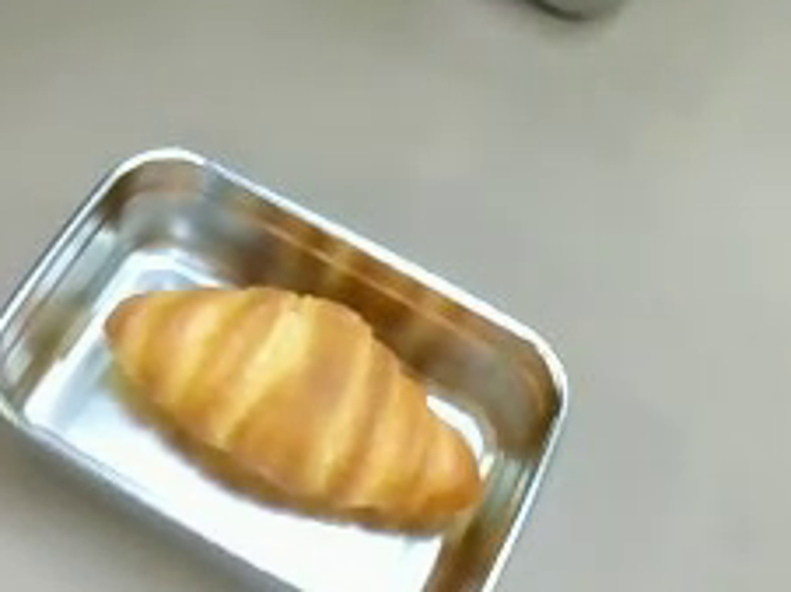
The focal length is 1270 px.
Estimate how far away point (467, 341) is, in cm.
45.8
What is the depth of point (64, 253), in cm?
44.8
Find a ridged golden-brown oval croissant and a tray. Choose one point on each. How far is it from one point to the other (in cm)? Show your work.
Ridged golden-brown oval croissant: pixel (281, 387), depth ≈ 43.6 cm
Tray: pixel (169, 218), depth ≈ 48.5 cm
Offset in the image plane ≈ 7.6 cm
Depth offset = 48.5 − 43.6 = 4.9 cm
Distance = √(offset in the image plane² + depth offset²) = √(7.6² + 4.9²) = 9.0 cm
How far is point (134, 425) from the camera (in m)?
0.465
